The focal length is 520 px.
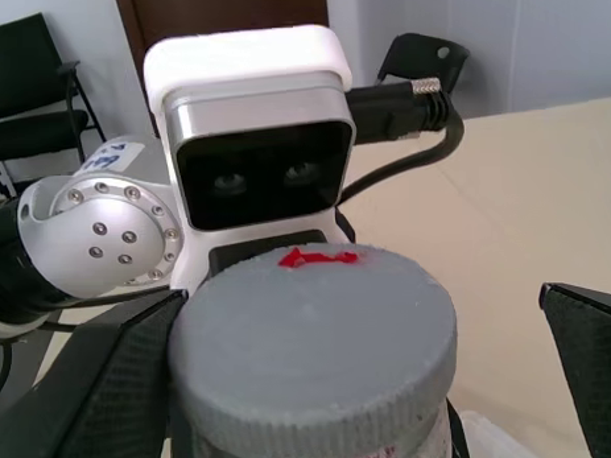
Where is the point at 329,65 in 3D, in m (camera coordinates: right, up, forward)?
(0.005, 0.037, 0.118)

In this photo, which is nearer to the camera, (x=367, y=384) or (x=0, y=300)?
(x=367, y=384)

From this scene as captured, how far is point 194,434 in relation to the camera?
0.079 meters

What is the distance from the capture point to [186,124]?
0.112 meters

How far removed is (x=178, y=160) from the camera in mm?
116

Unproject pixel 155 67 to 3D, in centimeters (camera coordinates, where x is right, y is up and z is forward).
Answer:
(-3.3, 3.5, 11.7)

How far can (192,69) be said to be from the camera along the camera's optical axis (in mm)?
115

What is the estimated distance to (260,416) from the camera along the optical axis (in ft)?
0.217

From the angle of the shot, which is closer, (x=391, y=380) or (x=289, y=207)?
(x=391, y=380)

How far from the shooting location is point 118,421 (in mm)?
67

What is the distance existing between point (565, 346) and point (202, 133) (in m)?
0.082

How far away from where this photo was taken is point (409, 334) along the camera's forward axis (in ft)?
0.243

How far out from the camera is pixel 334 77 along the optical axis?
0.392 feet

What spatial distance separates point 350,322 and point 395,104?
78 mm

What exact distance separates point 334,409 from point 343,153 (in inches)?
2.93

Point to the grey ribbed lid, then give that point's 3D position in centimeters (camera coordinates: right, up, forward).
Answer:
(316, 327), at (0.2, -1.5, 7.8)

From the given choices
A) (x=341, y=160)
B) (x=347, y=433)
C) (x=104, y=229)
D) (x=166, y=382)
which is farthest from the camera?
(x=104, y=229)
